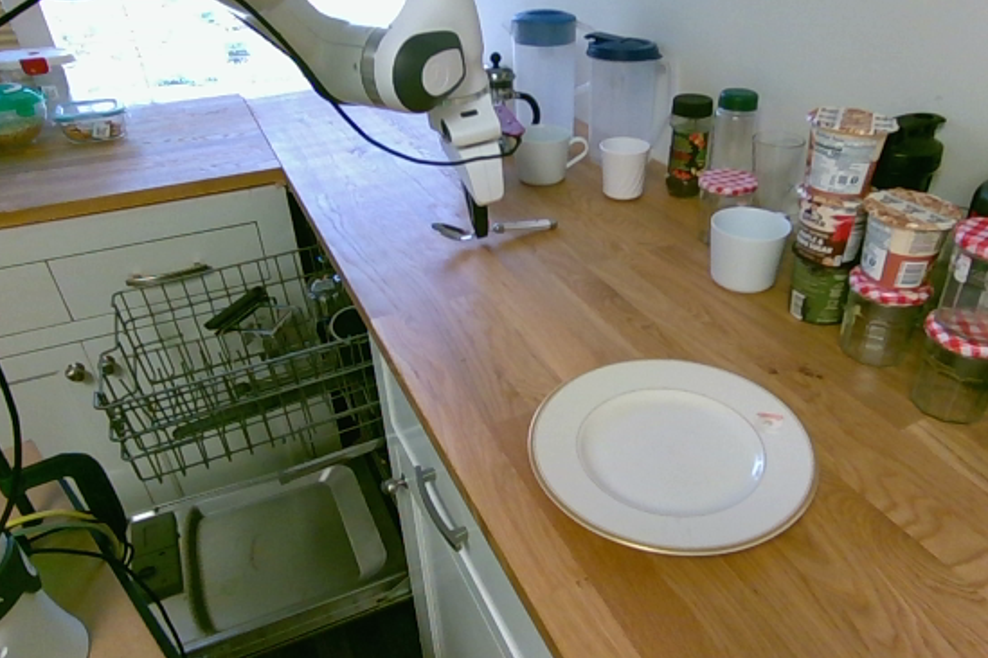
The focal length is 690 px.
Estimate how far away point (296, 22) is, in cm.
73.6
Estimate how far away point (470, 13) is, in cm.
80.6
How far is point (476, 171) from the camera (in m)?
0.854
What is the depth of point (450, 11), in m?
0.784
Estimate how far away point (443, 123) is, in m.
0.848
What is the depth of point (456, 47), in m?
0.781
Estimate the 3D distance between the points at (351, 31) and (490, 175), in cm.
22.2
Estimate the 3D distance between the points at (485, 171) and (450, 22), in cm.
17.2
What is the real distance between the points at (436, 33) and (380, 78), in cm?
8.1
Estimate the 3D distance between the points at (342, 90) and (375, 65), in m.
0.068
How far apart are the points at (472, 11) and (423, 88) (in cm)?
12.7
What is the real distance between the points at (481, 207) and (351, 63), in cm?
27.1
